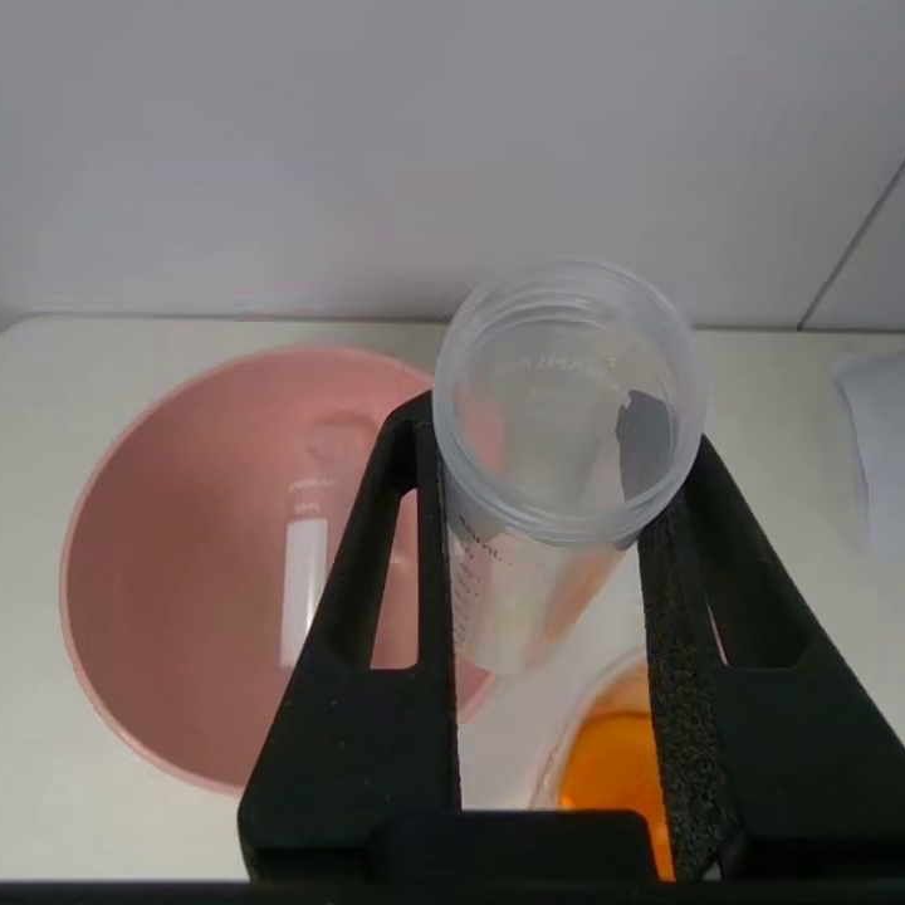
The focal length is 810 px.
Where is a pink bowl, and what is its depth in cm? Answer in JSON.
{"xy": [176, 529], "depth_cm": 30.5}
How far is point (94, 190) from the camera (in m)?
0.310
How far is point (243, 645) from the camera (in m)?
0.311
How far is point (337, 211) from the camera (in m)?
0.322
